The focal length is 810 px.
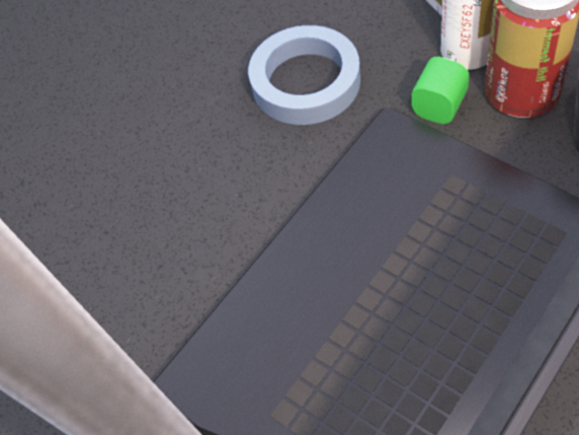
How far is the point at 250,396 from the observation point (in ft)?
2.044

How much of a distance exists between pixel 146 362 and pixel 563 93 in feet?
1.488

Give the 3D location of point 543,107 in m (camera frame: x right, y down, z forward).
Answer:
(0.233, -0.100, 0.731)

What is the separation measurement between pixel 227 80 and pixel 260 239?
194mm

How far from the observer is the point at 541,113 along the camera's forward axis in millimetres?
737

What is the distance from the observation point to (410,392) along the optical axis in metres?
0.608

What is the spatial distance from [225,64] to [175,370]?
1.104 feet

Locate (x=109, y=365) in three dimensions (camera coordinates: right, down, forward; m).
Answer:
(-0.070, 0.058, 0.320)

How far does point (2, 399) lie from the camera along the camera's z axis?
0.663m

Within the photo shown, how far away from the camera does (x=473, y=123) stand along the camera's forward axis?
2.466 ft

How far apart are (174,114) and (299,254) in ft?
0.707

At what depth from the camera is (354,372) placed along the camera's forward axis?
62.1cm

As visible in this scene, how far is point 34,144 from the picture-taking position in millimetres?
806

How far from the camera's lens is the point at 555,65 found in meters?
0.687
